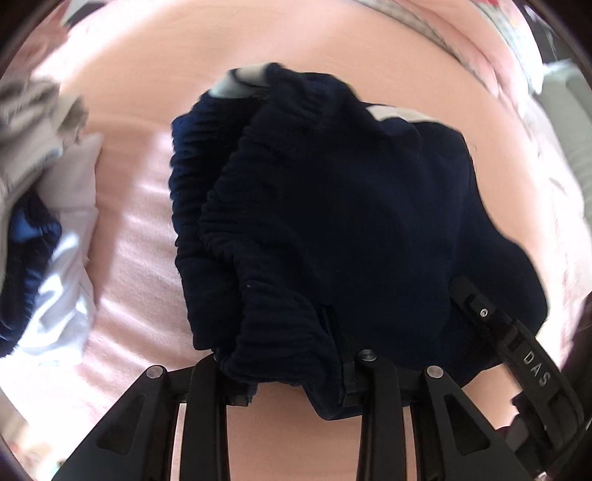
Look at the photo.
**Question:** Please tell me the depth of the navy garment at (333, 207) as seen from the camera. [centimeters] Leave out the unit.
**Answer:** 11.0

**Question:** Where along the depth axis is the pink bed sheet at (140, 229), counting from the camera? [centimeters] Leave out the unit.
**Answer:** 10.6

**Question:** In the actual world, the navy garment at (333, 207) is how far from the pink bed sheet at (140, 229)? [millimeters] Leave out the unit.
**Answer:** 105

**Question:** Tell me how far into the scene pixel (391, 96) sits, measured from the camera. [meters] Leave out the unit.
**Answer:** 0.168

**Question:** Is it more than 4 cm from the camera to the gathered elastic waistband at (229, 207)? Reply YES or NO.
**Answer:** YES

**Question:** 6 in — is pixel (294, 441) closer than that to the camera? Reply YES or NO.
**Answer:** YES

